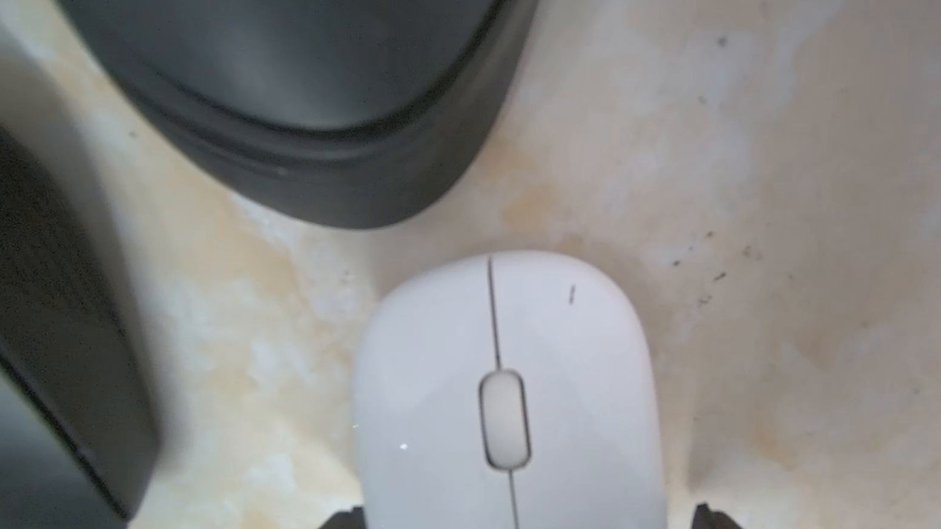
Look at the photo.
Q: Scanning the photo from the right edge inward, does the white mouse located at (509, 425) show up later than the black mouse located at (39, 402)?
A: no
Q: If the image is given a quarter turn counterclockwise, would the black mouse located at (39, 402) end up above or below the white mouse located at (509, 425)?
A: below
